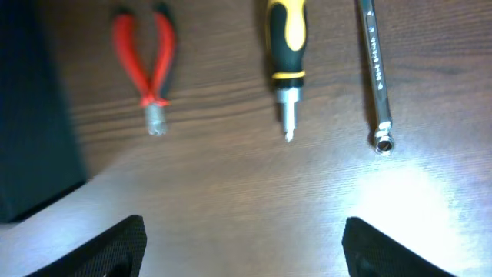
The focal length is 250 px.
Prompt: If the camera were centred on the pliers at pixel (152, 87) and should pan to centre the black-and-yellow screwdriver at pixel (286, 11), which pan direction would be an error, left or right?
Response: Left.

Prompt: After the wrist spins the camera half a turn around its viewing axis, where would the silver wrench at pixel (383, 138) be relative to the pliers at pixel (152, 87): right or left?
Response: Left.

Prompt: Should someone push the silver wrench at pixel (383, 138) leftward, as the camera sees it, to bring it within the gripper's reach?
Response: Yes.

